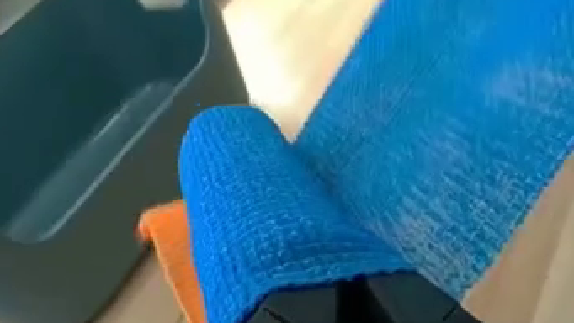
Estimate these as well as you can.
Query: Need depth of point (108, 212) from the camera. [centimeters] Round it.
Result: Depth: 33 centimeters.
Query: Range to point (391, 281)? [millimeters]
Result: About 83 millimeters from the camera.
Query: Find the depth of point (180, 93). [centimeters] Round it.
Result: 35 centimeters from the camera.
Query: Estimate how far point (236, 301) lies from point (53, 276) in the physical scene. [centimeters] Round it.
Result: Best guess: 26 centimeters.
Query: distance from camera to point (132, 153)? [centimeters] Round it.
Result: It's roughly 33 centimeters from the lens.
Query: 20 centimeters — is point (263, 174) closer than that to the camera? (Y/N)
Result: Y
